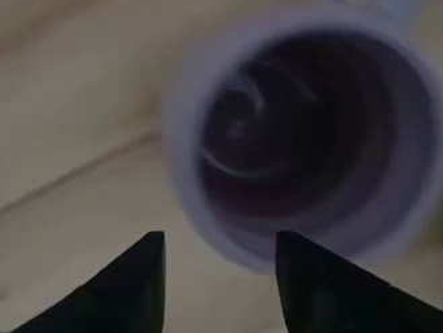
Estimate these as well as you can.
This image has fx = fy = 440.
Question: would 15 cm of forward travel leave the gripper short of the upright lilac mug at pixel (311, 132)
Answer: No

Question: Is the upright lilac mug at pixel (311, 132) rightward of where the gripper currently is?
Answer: Yes

